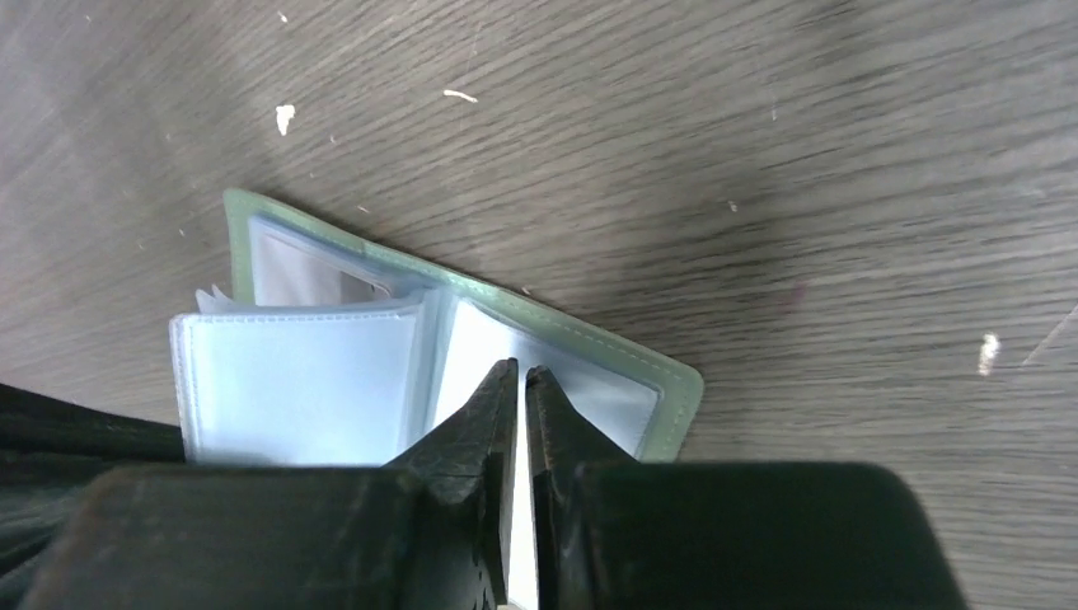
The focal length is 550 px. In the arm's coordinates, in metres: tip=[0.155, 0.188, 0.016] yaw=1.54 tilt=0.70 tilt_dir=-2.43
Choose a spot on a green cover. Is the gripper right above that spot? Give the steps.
Green cover: pixel (623, 356)
Spot straight below the gripper: (531, 370)
Error right in the picture ≈ 0.027 m
Error up in the picture ≈ 0.011 m
Picture right, in the arm's axes = (cos(yaw), sin(yaw)) = (cos(1.54), sin(1.54)) = (0.031, 1.000)
Picture up, in the arm's axes = (-sin(yaw), cos(yaw)) = (-1.000, 0.031)
Move = error right × picture right + error up × picture up = 0.027 × (0.031, 1.000) + 0.011 × (-1.000, 0.031) = (-0.010, 0.027) m
New position = tip + move = (0.155, 0.188) + (-0.010, 0.027) = (0.145, 0.215) m
Distance to move = √((-0.010)² + 0.027²) = 0.029 m
Lined up (within 0.02 m)? 0.029 ≥ 0.02, so no
